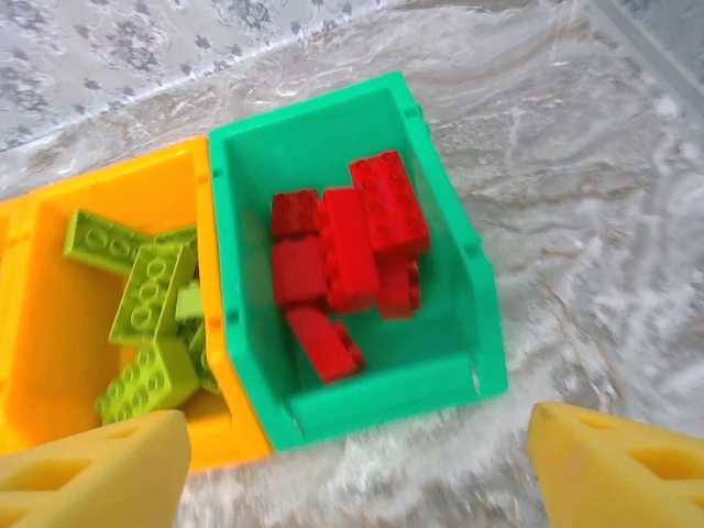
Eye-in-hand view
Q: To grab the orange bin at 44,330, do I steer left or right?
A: My answer: left.
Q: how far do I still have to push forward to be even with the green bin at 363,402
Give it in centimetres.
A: 8.9 centimeters along the approach axis.
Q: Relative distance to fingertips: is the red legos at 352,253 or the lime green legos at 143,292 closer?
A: The red legos is nearer.
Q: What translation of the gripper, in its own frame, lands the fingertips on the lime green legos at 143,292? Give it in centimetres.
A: It's 12.9 centimeters left, 5.5 centimeters down and 16.1 centimeters forward.
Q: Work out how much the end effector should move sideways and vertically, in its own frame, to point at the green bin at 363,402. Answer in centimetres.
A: To line the gripper up with the green bin at 363,402 in its own frame, it should move 0.4 centimeters right and 7.6 centimeters down.
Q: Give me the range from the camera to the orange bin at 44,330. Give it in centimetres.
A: About 23.3 centimeters from the camera.
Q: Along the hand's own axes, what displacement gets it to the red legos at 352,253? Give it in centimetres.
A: In the end effector's frame, the offset from the fingertips to the red legos at 352,253 is 0.1 centimeters left, 2.0 centimeters down and 14.0 centimeters forward.
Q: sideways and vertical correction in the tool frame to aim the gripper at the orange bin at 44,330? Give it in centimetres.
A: To center the orange bin at 44,330 on the tool axis, the gripper moves 17.0 centimeters left and 6.0 centimeters down.
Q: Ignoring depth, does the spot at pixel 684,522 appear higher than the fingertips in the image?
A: No.
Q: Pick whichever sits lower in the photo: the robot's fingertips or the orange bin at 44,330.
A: The robot's fingertips are lower in the photo.
